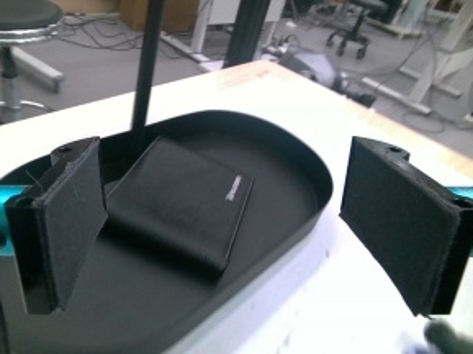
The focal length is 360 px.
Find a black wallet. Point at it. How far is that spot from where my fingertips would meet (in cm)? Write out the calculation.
Where the fingertips would meet: pixel (223, 180), depth ~ 11.4 cm
Black wallet: pixel (180, 202), depth ~ 26.9 cm
Forward = object depth - fingertip depth = 26.9 - 11.4 = 15.5 cm
Right of the fingertips ~ -1.9 cm
Down from the fingertips ~ 2.7 cm
Distance = sqrt(forward**2 + right**2 + down**2) = sqrt(15.5**2 + (-1.9)**2 + 2.7**2) = 15.8 cm
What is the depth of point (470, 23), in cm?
212.3
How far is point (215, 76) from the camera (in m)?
0.569
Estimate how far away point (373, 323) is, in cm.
23.9
